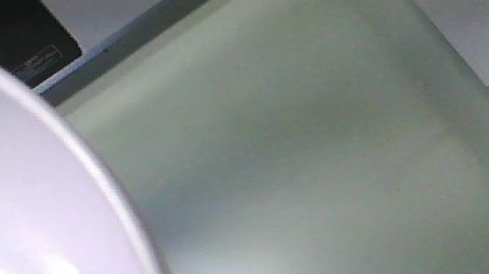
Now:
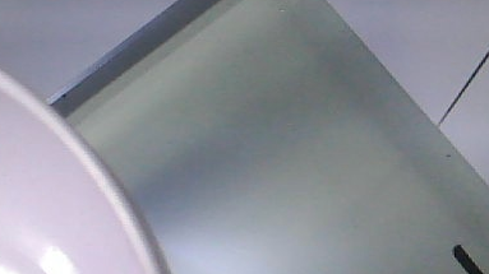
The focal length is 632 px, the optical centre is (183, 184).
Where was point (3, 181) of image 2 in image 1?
moved
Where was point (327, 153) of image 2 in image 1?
[371, 116]
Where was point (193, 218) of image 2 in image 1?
[234, 176]
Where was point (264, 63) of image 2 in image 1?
[311, 25]
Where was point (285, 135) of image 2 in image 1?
[329, 97]
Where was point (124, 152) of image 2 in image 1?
[167, 110]
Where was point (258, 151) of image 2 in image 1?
[302, 112]
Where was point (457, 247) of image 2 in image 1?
out of view
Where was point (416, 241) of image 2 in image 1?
[459, 205]
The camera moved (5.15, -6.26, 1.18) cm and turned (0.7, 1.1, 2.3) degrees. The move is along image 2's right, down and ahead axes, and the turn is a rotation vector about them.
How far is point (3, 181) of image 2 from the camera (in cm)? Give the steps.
Same point in image 1: it moved, so can't triangulate
Depth ≈ 16.5 cm
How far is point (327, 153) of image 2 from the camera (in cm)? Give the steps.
Same point in image 1: (371, 116)
Lens distortion: small
With the camera's turn undone = (371, 116) rotated by (-0.7, -1.1, -2.3) degrees = (355, 117)
Parallax in y = 117 − 153 = -36 px
Pixels from centre = 117 − 184 = -67 px
Depth = (focal length × move down − pixels from centre × move ahead) ÷ parallax = (632 × (-6.26) − (-67) × 1.18) ÷ (-36) = (-3956.32 − (-79.06)) ÷ (-36) = -3877.26 ÷ (-36) = 107.7 cm
